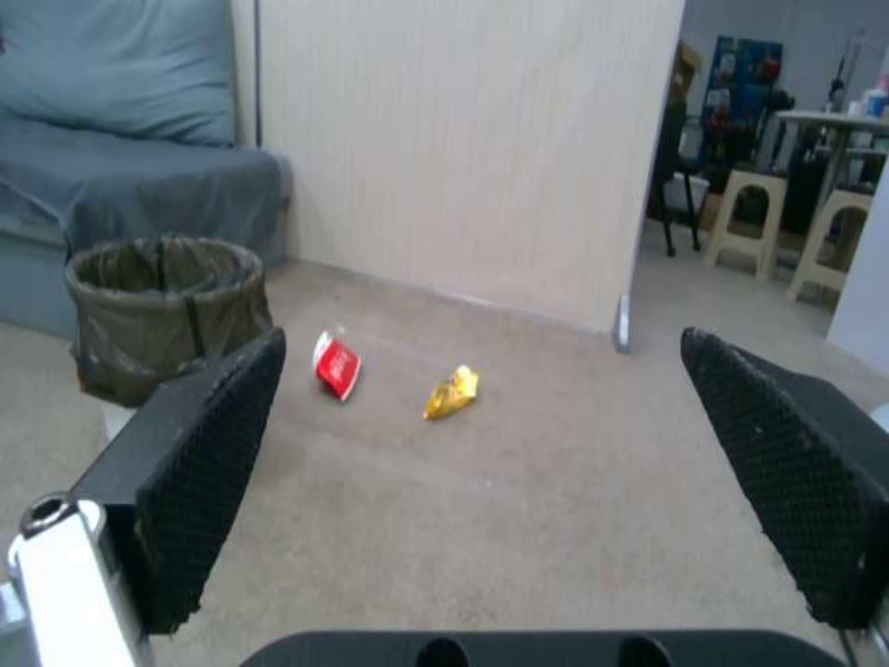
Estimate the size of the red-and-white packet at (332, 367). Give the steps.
Real span ≈ 8.5 cm
Edges: (323, 380), (347, 348)
Span in pixels = √((347 − 323)² + (380 − 348)²) = 40 px
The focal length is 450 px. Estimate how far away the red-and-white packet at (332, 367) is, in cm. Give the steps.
Distance from the camera = focal length × real span ÷ span in pixels = 450 × 8.5 ÷ 40 = 95.6 cm
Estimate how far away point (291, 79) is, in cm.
152.5
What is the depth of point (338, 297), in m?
1.422
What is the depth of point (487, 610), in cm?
58.4
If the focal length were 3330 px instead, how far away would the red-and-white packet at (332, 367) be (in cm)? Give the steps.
Distance from the camera = focal length × real span ÷ span in pixels = 3330 × 8.5 ÷ 40 = 707.6 cm
